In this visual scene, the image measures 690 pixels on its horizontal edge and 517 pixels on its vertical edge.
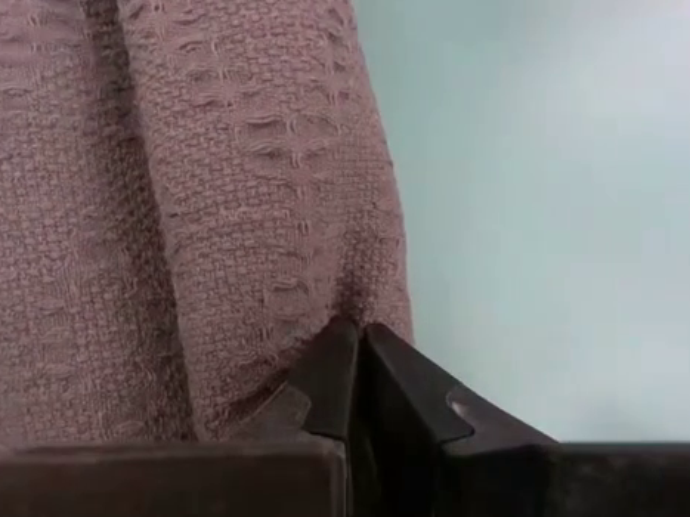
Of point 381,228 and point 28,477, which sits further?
point 381,228

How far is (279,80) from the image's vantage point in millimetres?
104

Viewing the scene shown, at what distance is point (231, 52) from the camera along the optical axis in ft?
0.34

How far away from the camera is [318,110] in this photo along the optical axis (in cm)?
10.6

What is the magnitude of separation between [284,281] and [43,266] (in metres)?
0.06

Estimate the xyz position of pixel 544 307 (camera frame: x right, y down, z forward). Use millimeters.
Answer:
(54, 14, 134)

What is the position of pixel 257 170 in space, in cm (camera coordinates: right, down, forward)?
(-1.9, -1.9, 10.1)

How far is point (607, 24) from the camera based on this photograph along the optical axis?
0.16 meters

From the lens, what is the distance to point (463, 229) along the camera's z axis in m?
0.13

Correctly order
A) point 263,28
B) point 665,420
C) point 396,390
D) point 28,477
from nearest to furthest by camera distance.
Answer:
point 28,477
point 396,390
point 263,28
point 665,420

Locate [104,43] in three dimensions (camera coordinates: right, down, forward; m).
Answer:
(-0.061, -0.054, 0.117)

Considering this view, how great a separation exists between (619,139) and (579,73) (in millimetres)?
24

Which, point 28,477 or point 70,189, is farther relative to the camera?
point 70,189

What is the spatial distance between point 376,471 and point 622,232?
110 millimetres

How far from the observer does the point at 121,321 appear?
112 millimetres

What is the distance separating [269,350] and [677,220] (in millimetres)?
139

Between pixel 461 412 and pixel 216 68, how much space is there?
0.08 meters

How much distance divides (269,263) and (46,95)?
0.07 m

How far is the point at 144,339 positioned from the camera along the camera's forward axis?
113mm

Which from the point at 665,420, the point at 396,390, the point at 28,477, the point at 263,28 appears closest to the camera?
the point at 28,477

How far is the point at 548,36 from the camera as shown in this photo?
0.15 metres

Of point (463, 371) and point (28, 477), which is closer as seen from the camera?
point (28, 477)

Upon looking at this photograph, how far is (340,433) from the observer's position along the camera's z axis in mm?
61
